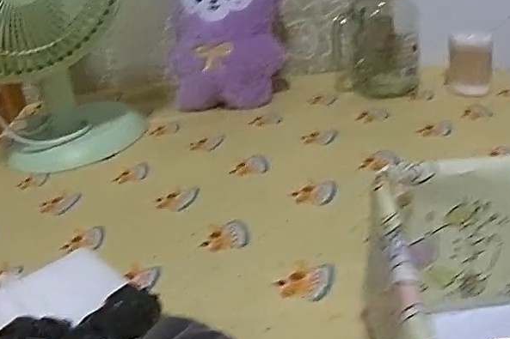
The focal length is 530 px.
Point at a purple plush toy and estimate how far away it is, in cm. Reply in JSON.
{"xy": [226, 55], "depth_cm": 59.8}
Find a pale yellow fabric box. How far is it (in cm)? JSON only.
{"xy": [465, 233], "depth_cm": 24.4}
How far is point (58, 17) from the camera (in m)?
0.450
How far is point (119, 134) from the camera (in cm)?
57.1
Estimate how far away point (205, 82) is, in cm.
61.8
